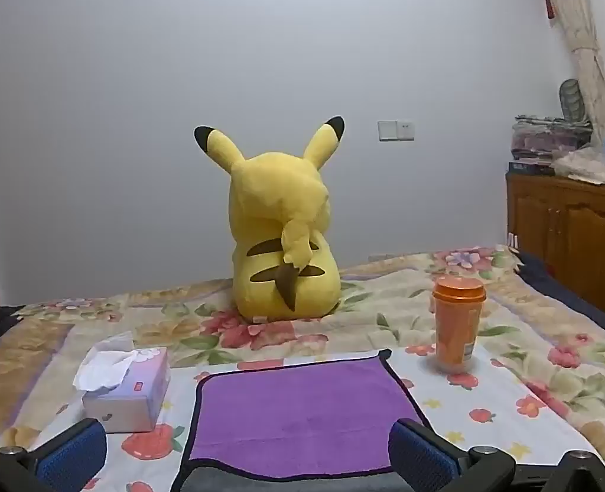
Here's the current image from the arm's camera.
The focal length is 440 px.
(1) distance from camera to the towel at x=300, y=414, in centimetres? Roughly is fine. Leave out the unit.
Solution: 54
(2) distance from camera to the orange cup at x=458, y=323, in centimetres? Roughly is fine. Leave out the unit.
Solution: 61
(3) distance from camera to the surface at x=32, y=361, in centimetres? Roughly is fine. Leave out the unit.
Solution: 72
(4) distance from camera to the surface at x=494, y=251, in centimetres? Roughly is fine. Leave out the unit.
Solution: 126
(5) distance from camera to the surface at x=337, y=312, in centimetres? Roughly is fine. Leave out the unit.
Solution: 95
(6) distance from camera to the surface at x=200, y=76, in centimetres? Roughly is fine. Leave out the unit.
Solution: 179
